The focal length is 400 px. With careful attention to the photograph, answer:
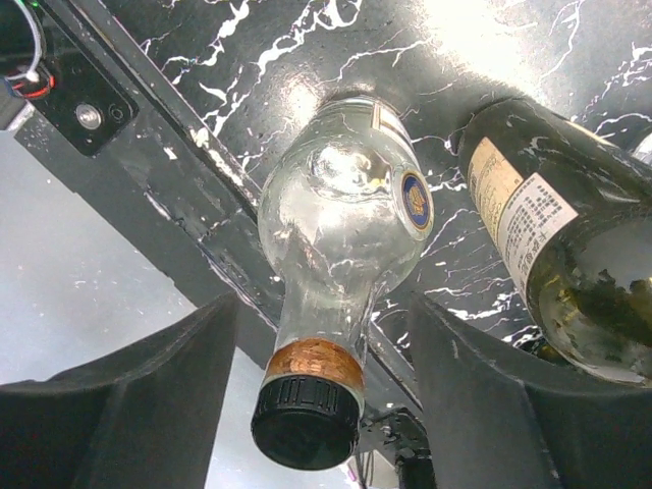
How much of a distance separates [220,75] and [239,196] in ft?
0.335

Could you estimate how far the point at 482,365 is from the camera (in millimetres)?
81

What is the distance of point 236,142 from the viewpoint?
327 mm

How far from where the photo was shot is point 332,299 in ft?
0.453

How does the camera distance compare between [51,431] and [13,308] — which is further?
[13,308]

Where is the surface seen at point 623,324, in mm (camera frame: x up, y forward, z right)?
(-24, 126, 95)

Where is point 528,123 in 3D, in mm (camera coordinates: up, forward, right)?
(73, 231, 117)

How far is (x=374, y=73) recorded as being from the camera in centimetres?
28.9

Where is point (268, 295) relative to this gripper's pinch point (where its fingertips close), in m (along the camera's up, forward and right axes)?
(-0.028, 0.258, -0.058)

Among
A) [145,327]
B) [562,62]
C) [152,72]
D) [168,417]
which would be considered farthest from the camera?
[145,327]

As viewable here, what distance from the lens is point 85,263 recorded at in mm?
410

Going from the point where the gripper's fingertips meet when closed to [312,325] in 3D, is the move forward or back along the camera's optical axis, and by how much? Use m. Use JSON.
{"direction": "back", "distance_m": 0.027}

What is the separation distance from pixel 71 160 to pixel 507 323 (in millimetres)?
433

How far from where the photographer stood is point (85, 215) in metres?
0.380

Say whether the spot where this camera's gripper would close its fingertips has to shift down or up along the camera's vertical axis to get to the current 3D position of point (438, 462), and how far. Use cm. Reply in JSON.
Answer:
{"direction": "down", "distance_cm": 3.9}

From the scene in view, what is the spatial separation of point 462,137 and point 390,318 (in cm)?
18.9

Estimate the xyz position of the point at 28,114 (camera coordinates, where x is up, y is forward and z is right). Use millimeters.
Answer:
(114, 335, -253)

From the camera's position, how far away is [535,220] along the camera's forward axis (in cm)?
16.3

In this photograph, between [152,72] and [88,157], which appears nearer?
[152,72]

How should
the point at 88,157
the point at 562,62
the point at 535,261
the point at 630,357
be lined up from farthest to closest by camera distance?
the point at 88,157 > the point at 562,62 > the point at 535,261 > the point at 630,357

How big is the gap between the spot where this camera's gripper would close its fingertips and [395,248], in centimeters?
4.0

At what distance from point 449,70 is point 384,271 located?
0.192 m

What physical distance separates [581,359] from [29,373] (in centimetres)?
62.1

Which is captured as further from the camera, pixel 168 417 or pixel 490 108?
pixel 490 108

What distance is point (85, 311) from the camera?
0.446 m

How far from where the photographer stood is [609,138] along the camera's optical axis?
29.4cm

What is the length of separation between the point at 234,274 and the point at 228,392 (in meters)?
0.178
